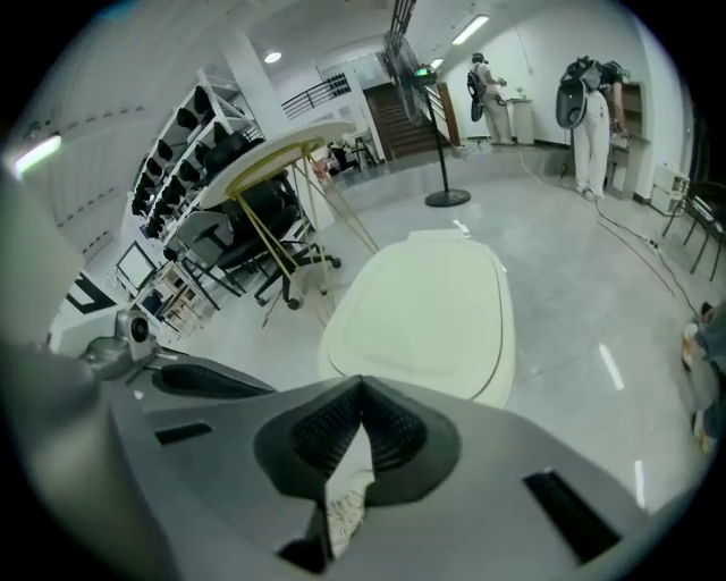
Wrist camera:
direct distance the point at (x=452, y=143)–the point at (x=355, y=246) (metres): 3.336
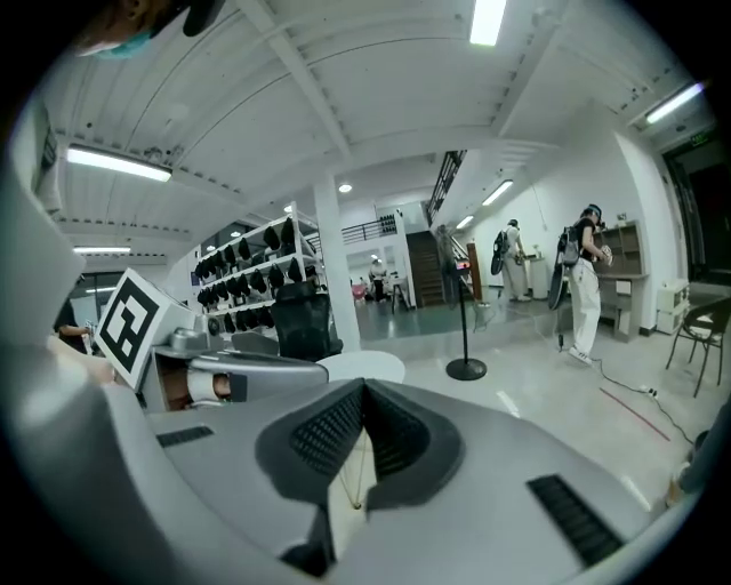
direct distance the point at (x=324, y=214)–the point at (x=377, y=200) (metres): 6.192
